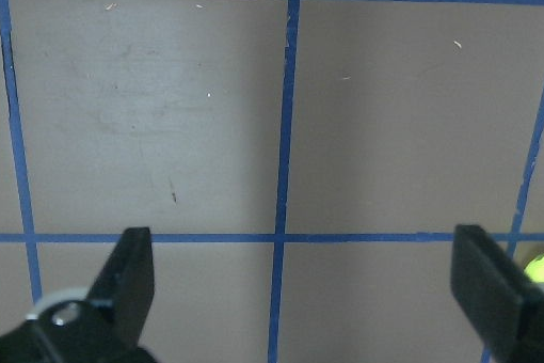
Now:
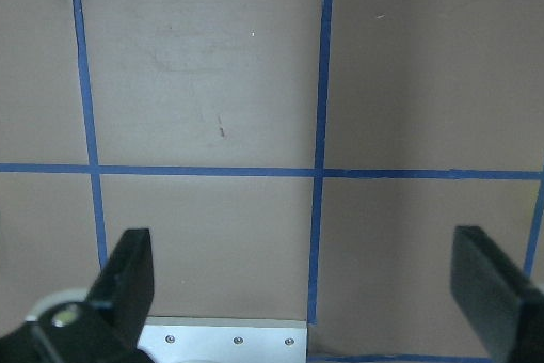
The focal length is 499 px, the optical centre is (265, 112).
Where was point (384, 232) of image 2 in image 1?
[348, 296]
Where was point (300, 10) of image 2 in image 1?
[260, 70]
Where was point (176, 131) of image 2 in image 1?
[123, 197]
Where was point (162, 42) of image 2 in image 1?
[107, 102]
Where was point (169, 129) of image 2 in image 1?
[115, 195]
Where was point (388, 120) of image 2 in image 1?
[354, 183]
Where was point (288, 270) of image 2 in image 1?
[246, 337]
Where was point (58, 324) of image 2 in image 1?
on the gripper
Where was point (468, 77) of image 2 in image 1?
[437, 140]
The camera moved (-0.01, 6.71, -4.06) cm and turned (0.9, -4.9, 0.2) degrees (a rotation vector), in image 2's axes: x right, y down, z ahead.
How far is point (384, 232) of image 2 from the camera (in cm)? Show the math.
In image 1: (348, 296)
Lens distortion: small
With the camera's turn undone = (348, 296) rotated by (-0.9, 4.9, -0.2) degrees = (394, 308)
Disparity in y = 308 - 232 = 76 px
Pixels from centre = 308 - 112 = 196 px
Depth = (focal length * move down - pixels from centre * move ahead) / disparity = (499 * 6.71 - 196 * (-4.06)) / 76 = (3348.29 - (-795.76)) / 76 = 4144.05 / 76 = 54.5 cm
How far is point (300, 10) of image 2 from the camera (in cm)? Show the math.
In image 1: (260, 70)
Lens distortion: small
With the camera's turn undone = (260, 70) rotated by (-0.9, 4.9, -0.2) degrees = (303, 78)
Disparity in y = 78 - 10 = 68 px
Pixels from centre = 78 - 112 = -34 px
Depth = (focal length * move down - pixels from centre * move ahead) / disparity = (499 * 6.71 - (-34) * (-4.06)) / 68 = (3348.29 - 138.04) / 68 = 3210.25 / 68 = 47.2 cm
